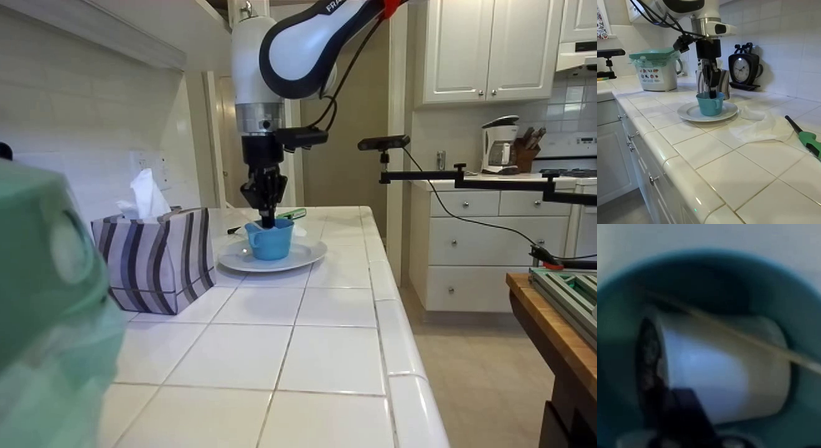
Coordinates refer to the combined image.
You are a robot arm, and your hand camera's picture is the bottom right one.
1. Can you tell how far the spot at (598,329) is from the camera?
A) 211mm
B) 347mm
A)
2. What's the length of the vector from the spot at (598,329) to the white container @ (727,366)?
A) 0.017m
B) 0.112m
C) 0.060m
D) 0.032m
C)
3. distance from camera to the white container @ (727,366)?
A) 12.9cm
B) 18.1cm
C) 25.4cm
B)
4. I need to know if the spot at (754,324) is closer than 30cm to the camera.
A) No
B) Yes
B)
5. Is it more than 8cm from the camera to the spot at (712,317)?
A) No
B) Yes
B)
